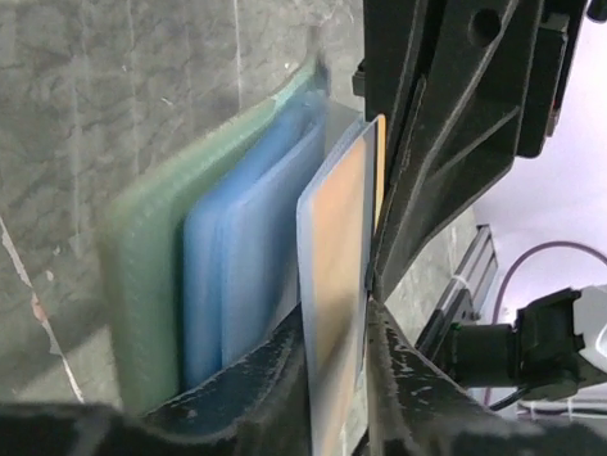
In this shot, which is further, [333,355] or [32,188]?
[32,188]

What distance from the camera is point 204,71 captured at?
28.9 cm

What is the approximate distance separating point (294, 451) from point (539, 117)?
147mm

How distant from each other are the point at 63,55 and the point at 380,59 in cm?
12.9

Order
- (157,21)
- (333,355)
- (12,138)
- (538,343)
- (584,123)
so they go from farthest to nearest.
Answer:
(584,123) → (538,343) → (157,21) → (12,138) → (333,355)

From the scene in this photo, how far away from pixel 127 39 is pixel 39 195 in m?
0.084

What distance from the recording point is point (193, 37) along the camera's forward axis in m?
0.285

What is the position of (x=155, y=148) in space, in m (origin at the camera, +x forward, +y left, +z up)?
(0.254, 0.064, 0.035)

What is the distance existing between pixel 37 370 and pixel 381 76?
14.8cm

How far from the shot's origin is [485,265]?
736 mm

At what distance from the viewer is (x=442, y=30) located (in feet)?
0.486

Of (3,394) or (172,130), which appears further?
(172,130)

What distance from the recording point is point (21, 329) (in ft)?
0.627

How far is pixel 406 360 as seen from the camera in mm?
97

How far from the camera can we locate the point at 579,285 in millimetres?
742

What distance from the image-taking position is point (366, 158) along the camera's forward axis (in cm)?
13.8

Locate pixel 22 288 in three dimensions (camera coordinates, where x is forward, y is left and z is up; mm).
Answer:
(194, 92, -20)
